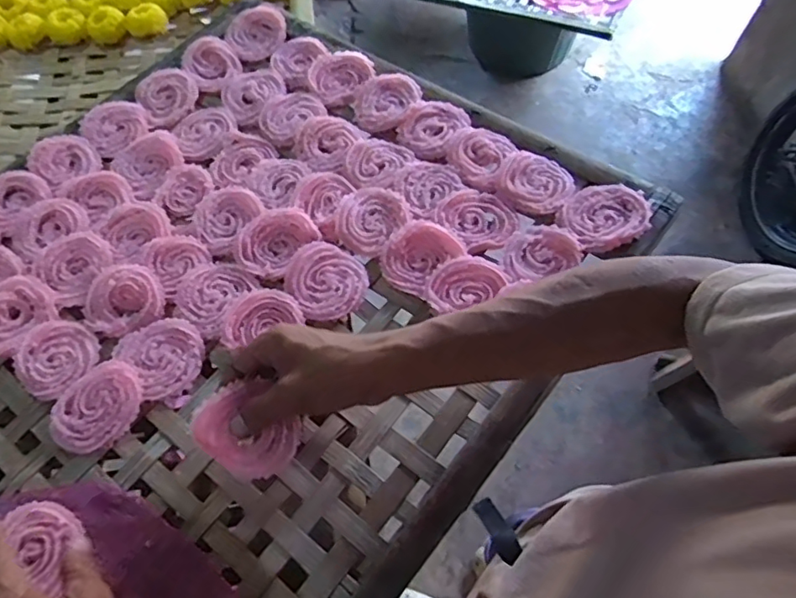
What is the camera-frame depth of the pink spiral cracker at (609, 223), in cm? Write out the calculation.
Opposite edges: (555, 217), (651, 217)
True size across the view ~ 9.4 cm
Apparent size = 651 - 555 = 96 px
Focal length ~ 560 px
Depth = focal length * true size / apparent size = 560 * 9.4 / 96 = 54.8 cm
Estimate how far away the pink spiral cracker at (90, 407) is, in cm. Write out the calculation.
Opposite edges: (54, 442), (139, 376)
True size across the view ~ 9.2 cm
Apparent size = sqrt((139 - 54)**2 + (442 - 376)**2) = 108 px
Depth = focal length * true size / apparent size = 560 * 9.2 / 108 = 47.7 cm
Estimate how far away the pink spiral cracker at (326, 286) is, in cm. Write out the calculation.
Opposite edges: (283, 283), (369, 283)
True size across the view ~ 8.1 cm
Apparent size = 369 - 283 = 86 px
Depth = focal length * true size / apparent size = 560 * 8.1 / 86 = 52.7 cm
